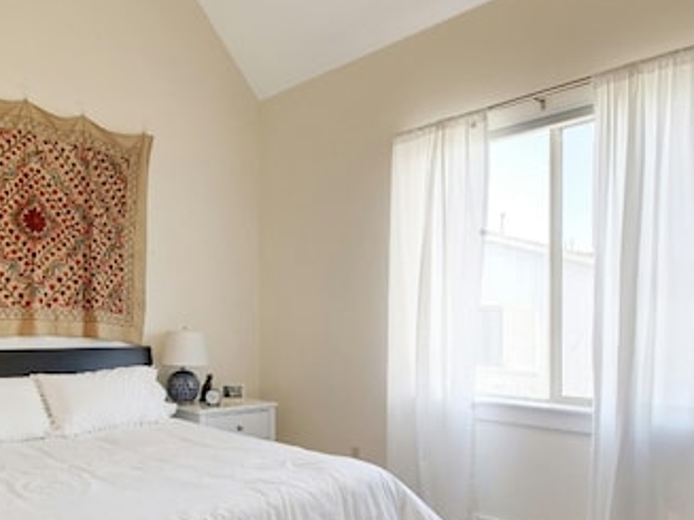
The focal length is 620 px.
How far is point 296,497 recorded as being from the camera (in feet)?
6.08

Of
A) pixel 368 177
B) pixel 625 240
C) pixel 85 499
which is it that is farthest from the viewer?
pixel 368 177

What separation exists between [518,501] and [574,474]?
0.32m

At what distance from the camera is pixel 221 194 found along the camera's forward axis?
4.26m

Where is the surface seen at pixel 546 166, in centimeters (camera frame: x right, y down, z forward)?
(94, -43, 323)

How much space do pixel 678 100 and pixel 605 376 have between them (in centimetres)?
112

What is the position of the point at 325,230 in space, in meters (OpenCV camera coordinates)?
(-0.16, -0.18, 4.05)

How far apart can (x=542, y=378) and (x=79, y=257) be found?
2.58 meters

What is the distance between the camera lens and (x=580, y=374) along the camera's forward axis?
9.91 ft

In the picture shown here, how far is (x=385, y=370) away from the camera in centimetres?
366

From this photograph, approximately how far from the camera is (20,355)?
120 inches

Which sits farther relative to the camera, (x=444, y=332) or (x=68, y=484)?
(x=444, y=332)

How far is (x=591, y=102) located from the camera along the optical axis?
9.94 ft

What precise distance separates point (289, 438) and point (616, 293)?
233 cm

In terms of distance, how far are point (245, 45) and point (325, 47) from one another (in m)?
0.64

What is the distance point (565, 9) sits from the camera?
3108mm

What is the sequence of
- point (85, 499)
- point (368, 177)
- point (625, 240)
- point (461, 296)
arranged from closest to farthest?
1. point (85, 499)
2. point (625, 240)
3. point (461, 296)
4. point (368, 177)

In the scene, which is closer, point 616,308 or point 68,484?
point 68,484

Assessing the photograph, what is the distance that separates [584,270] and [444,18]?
5.05 ft

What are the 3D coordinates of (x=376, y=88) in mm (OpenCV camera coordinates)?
(144, -999, 3845)

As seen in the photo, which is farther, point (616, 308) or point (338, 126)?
point (338, 126)

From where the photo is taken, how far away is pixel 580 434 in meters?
2.91

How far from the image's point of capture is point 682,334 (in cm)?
258
